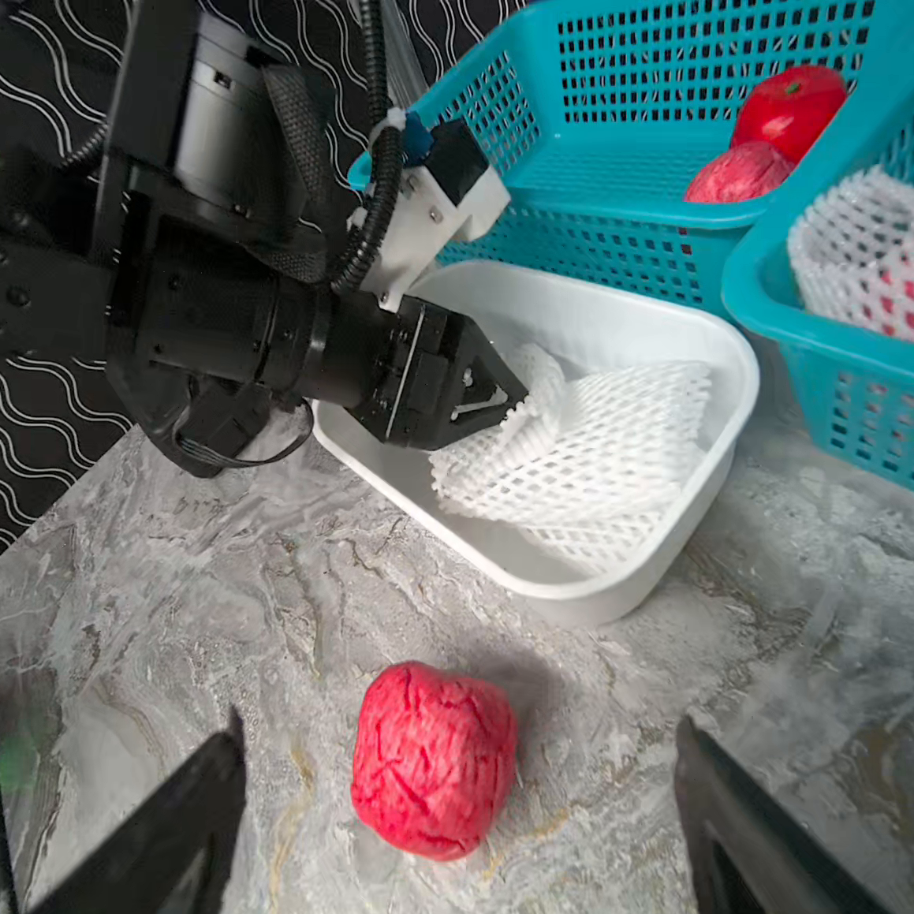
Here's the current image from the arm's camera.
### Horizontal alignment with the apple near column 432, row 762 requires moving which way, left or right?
left

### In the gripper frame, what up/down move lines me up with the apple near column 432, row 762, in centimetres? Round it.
9 down

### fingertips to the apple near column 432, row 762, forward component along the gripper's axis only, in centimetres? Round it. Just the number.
7

